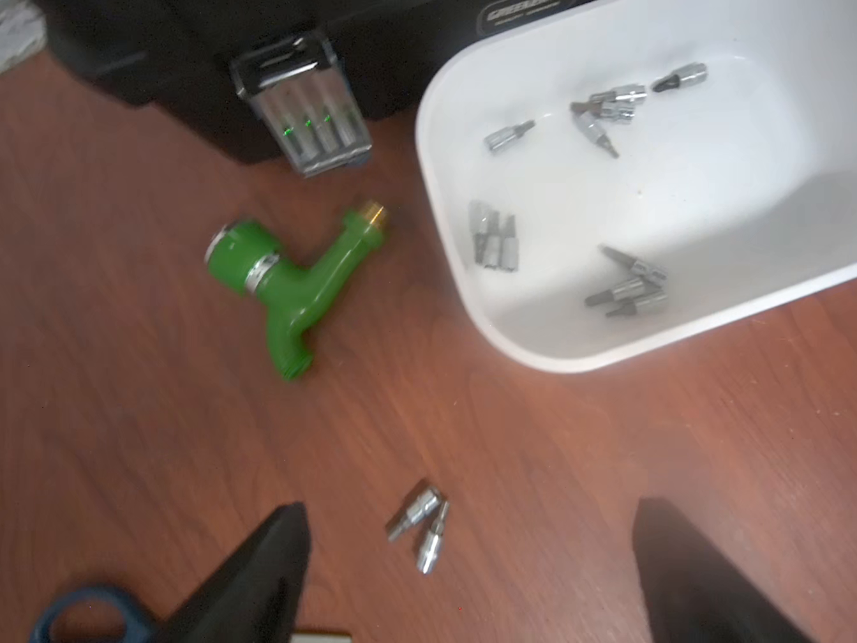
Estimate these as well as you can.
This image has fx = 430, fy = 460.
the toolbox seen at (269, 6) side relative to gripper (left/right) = left
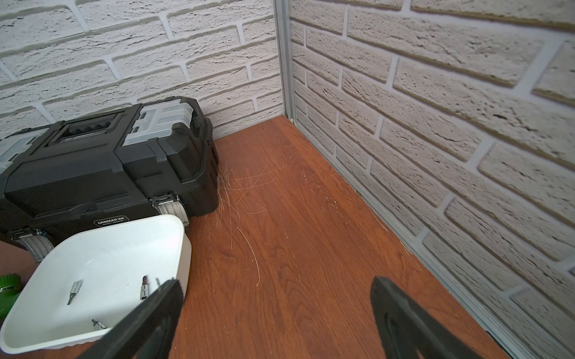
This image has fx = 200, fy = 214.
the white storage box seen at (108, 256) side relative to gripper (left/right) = left
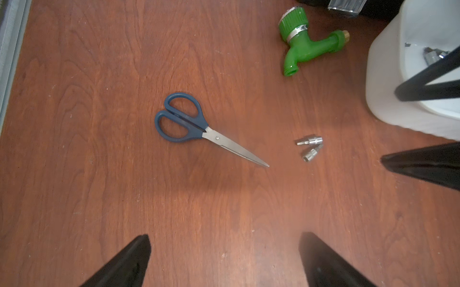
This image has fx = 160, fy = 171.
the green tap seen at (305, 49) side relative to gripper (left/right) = right
